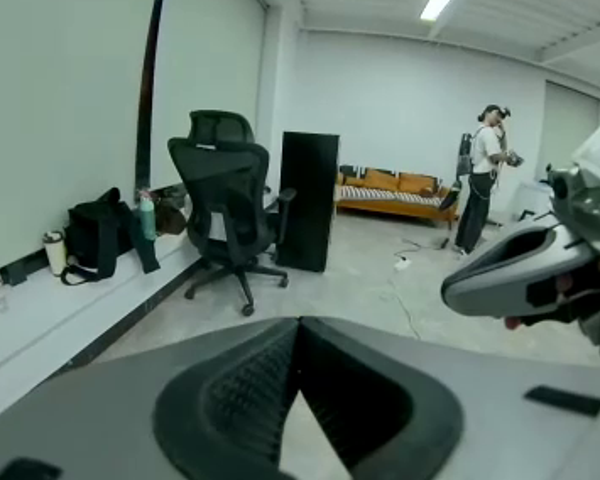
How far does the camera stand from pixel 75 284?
0.873 meters

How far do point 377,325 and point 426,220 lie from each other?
281.4 centimetres

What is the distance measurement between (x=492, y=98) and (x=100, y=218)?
15.915 ft

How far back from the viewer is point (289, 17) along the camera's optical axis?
2509 millimetres

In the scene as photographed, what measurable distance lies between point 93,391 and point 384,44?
172.37 inches

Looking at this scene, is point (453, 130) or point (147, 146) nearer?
point (147, 146)

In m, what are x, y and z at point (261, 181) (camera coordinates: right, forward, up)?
(-0.183, 1.157, 0.270)

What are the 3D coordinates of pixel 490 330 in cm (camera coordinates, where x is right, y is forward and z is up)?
(123.5, 145.4, -64.2)

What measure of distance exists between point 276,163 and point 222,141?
2.128 m

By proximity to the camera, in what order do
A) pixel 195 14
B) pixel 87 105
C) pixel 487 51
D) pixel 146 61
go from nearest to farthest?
pixel 87 105 → pixel 146 61 → pixel 195 14 → pixel 487 51

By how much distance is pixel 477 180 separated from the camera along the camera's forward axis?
7.342 feet

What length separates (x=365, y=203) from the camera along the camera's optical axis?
341.0 cm

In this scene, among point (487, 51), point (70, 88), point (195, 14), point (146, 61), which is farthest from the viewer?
point (487, 51)

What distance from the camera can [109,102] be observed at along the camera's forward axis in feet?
3.197

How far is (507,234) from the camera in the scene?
182 millimetres

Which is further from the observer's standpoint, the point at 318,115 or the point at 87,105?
the point at 318,115

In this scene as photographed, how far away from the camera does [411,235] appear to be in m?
3.063

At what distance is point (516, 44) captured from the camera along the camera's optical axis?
2.496m

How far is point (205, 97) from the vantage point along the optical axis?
1.720m

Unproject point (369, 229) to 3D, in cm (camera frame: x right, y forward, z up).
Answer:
(87.7, 317.5, 12.5)

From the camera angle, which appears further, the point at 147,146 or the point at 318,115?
the point at 318,115

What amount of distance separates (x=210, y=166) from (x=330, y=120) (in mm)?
2978

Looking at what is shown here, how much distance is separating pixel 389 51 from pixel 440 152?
1757 mm
